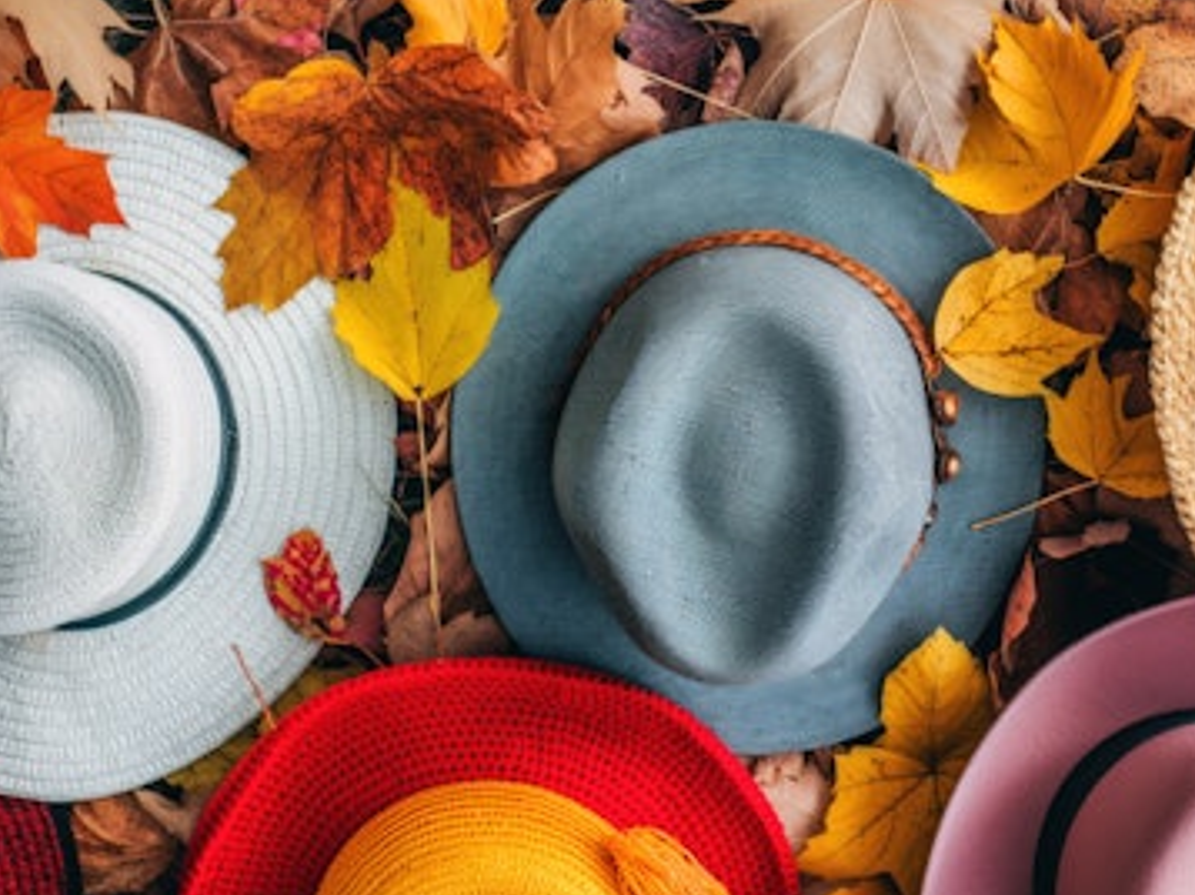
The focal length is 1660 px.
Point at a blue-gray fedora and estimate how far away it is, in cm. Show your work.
Pixel: (739, 429)
Edge pixels: (705, 128), (779, 749)
Span in pixels = sqrt((779 - 705)**2 + (749 - 128)**2) = 625 px
True span ~ 34.2 cm
Depth = focal length * true span / span in pixels = 1660 * 34.2 / 625 = 90.8 cm
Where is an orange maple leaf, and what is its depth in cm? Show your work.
Pixel: (378, 148)
Edge pixels: (218, 202), (542, 108)
Span in pixels = sqrt((542 - 218)**2 + (202 - 108)**2) = 337 px
True span ~ 19.8 cm
Depth = focal length * true span / span in pixels = 1660 * 19.8 / 337 = 97.5 cm
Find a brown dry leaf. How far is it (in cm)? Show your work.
Pixel: (869, 55)
Edge pixels: (719, 18), (973, 65)
Span in pixels = sqrt((973 - 719)**2 + (65 - 18)**2) = 258 px
True span ~ 15.3 cm
Depth = focal length * true span / span in pixels = 1660 * 15.3 / 258 = 98.4 cm
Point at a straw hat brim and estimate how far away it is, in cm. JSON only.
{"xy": [155, 649], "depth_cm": 96.2}
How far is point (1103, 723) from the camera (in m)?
0.984
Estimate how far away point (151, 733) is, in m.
0.974
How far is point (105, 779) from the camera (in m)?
0.979
